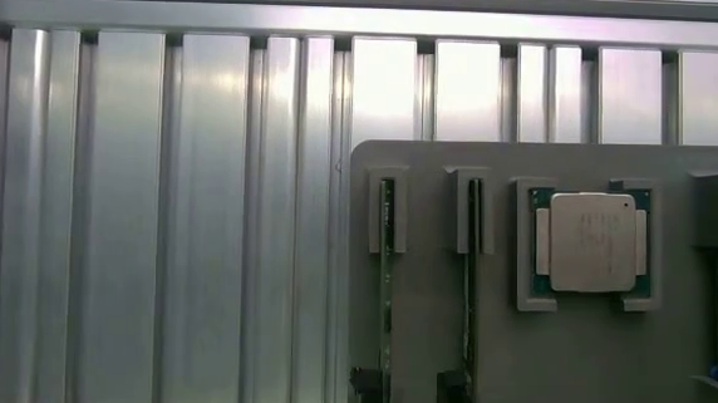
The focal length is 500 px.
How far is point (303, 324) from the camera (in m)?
0.229
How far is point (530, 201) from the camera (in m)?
0.217
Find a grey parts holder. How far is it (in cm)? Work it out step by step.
Pixel: (605, 363)
Edges: (350, 316), (717, 319)
Apparent span = sqrt((717 - 350)^2 + (319 - 316)^2) = 367 px
True span ≈ 17.0 cm
Distance = focal length * true span / apparent span = 500 * 17.0 / 367 = 23.2 cm
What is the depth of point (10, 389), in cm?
22.3
